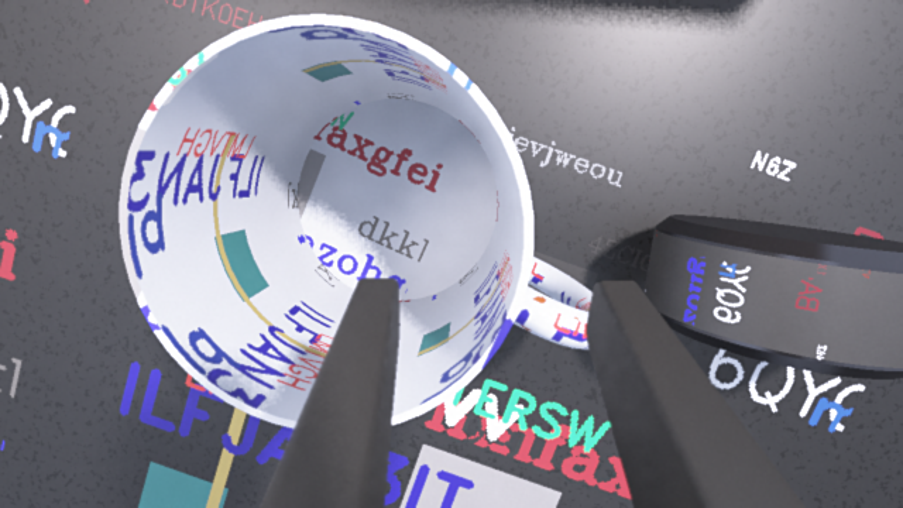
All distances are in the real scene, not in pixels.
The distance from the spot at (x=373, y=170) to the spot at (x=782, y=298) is 15 cm.
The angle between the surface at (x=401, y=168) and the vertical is 90°.
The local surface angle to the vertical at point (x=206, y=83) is 0°.
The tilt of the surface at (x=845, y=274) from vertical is 78°.
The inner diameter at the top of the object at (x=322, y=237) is 9 cm.
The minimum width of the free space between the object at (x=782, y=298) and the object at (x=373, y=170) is 2 cm.
